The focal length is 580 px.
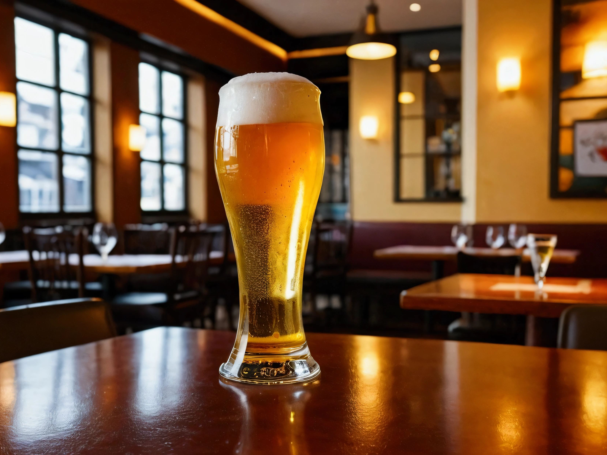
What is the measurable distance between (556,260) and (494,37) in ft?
7.51

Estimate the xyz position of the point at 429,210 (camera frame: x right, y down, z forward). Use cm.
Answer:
(151, -20, 687)

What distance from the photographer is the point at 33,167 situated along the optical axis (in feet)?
17.9

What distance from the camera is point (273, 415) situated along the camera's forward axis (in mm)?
420

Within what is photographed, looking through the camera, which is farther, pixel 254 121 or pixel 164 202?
pixel 164 202

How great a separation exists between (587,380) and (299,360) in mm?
261

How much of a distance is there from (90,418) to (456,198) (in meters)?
6.52

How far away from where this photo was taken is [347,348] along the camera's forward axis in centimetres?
66

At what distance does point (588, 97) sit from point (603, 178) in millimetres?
669

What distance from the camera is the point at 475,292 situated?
1783 mm

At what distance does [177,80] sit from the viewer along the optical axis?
299 inches

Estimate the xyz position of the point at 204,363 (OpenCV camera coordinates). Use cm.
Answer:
(-10, 14, 59)

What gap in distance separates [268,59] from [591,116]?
14.5ft

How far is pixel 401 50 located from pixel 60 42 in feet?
12.7

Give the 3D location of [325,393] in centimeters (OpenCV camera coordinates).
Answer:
(2, 14, 47)

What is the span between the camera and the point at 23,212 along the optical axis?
17.5ft

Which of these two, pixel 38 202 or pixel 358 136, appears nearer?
pixel 38 202

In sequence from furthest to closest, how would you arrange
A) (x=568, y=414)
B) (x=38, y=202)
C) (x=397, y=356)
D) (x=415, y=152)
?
(x=415, y=152), (x=38, y=202), (x=397, y=356), (x=568, y=414)

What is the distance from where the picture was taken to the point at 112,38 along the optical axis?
19.6 ft

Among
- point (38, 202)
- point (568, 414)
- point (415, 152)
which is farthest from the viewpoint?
point (415, 152)

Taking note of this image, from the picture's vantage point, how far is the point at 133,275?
15.5 ft

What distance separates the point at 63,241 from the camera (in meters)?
3.32

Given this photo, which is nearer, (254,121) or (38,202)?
(254,121)
